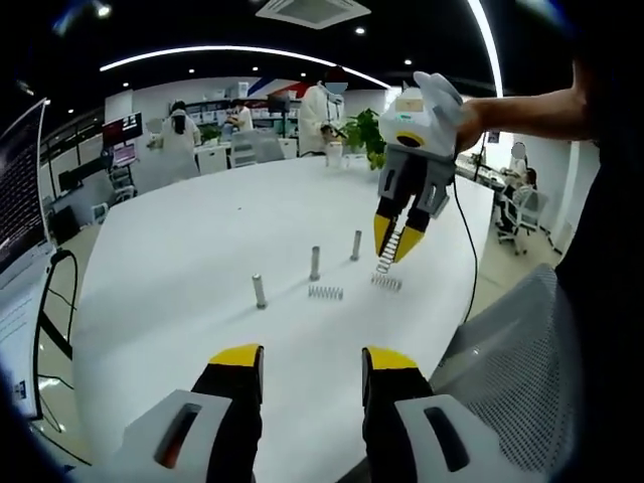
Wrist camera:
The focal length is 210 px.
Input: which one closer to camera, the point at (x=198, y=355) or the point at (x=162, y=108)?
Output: the point at (x=198, y=355)
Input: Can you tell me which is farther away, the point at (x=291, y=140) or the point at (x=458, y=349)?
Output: the point at (x=291, y=140)
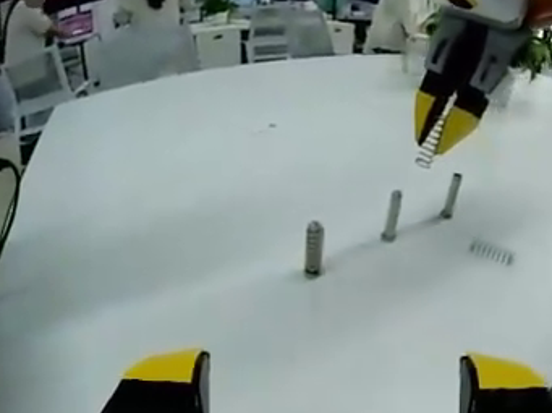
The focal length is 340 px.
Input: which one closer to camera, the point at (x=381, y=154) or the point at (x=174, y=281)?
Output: the point at (x=174, y=281)
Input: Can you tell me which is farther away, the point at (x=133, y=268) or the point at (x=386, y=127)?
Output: the point at (x=386, y=127)
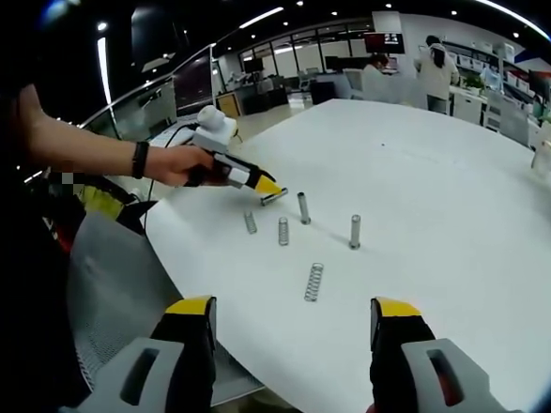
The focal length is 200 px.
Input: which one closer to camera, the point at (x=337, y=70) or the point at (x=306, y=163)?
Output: the point at (x=306, y=163)
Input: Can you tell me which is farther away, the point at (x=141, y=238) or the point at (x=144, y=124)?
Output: the point at (x=144, y=124)
